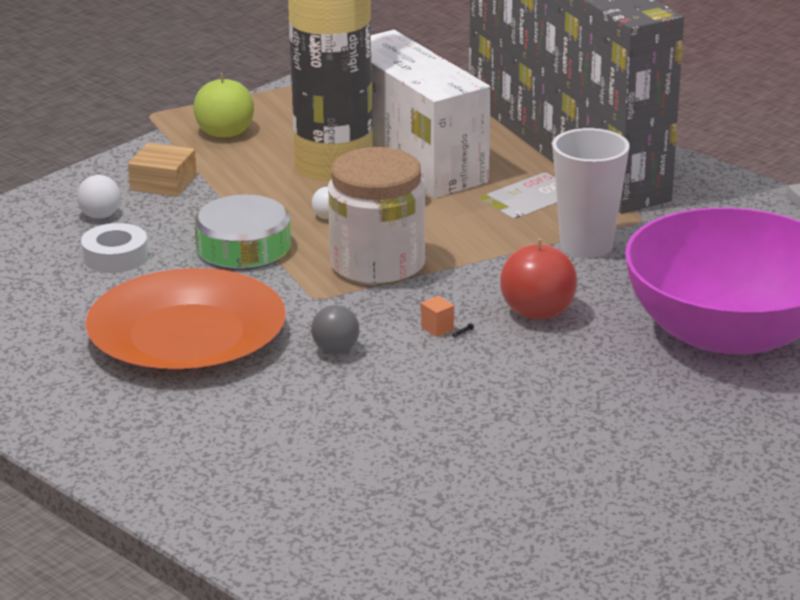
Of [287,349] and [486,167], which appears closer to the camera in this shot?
[287,349]

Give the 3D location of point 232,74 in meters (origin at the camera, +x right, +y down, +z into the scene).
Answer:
(-0.371, -0.500, 4.480)

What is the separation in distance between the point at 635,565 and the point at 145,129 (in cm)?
296.5

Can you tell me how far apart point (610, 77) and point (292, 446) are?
1.649ft

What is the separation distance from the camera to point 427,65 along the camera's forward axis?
1912mm

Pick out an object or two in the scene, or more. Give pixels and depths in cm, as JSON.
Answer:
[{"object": "box", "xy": [586, 78], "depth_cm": 185.8}]

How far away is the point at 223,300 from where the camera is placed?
1713 millimetres

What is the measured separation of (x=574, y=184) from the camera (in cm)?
174.9

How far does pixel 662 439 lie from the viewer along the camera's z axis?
153.7 centimetres

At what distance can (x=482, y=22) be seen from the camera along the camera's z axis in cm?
201.8

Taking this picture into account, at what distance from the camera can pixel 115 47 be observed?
462.0cm

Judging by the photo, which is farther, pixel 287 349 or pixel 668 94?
pixel 668 94

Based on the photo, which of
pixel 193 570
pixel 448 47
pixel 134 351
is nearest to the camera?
pixel 193 570

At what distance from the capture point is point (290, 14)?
186.7 centimetres

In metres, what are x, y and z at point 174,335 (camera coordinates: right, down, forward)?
(-0.186, 0.029, 1.669)

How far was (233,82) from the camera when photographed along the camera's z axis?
6.548ft

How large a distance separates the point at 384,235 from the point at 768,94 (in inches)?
109.93

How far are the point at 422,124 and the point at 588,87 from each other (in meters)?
0.157
